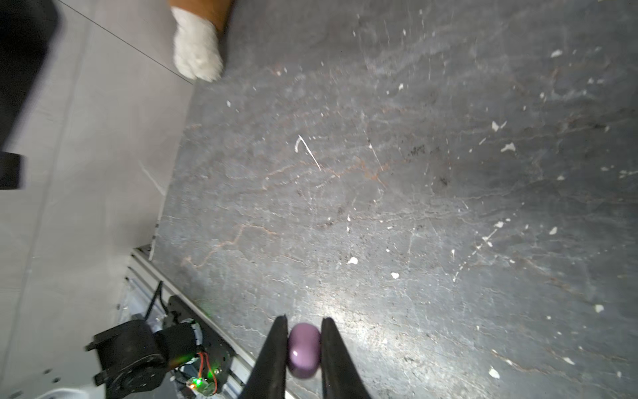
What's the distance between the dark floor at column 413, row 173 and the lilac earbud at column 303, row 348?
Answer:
24 cm
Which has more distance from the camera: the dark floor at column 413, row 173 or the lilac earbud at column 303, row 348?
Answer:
the dark floor
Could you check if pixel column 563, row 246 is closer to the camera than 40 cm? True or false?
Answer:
true
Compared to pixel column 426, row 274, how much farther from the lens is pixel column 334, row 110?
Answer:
8 cm
